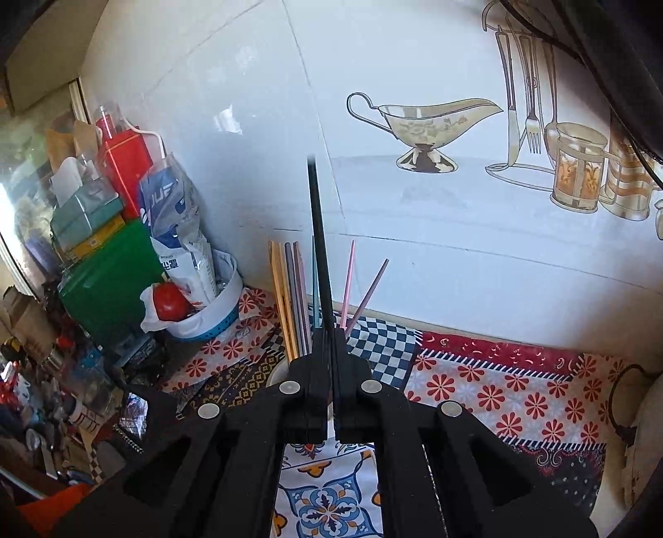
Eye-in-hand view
Question: For my depth test, please say which of the spot at (281, 254) and the spot at (302, 216) is the farther object.
Answer: the spot at (302, 216)

Question: For my depth test, please say which of the spot at (151, 295) and the spot at (493, 342) is the farther object.
Answer: the spot at (151, 295)

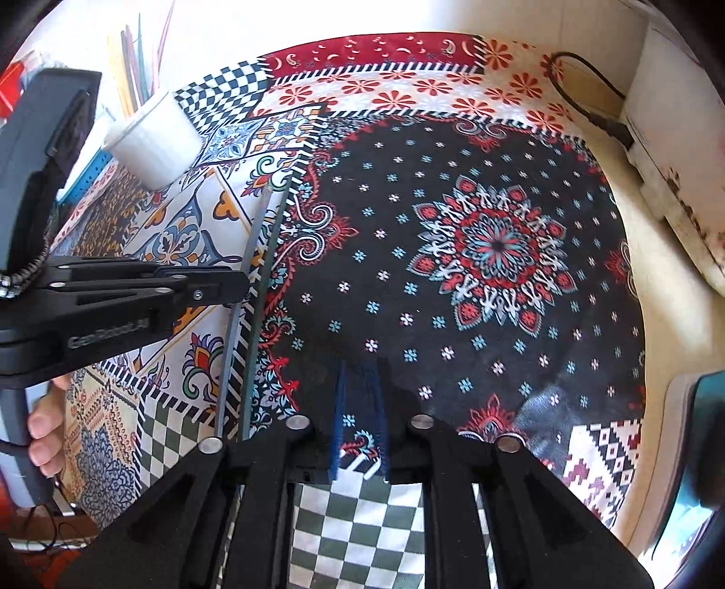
Question: For my depth test, please say which of the spot at (490, 470) and the spot at (274, 128) is the farther object.
Answer: the spot at (274, 128)

Question: For my depth test, please say which of the spot at (233, 125) and the spot at (283, 445) is the farther object.
Answer: the spot at (233, 125)

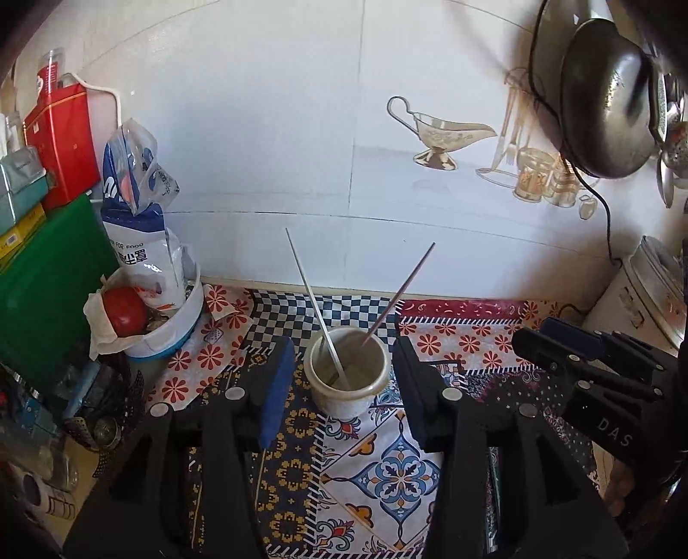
Question: For my depth test, please say which of the spot at (313, 127) and the spot at (274, 312) is the farther object.
Answer: the spot at (274, 312)

Question: For my depth test, please say which of the spot at (175, 105) and the spot at (126, 188) is the farther object.
Answer: the spot at (175, 105)

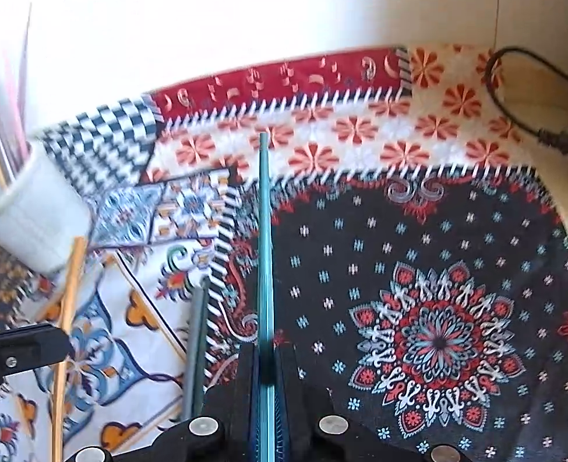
Question: For my depth test, please say which of the spot at (372, 73) and the spot at (350, 270) is the farther object.
Answer: the spot at (372, 73)

Question: For my depth test, please say which of the spot at (103, 95) and the spot at (135, 378) is the farther object.
Answer: the spot at (103, 95)

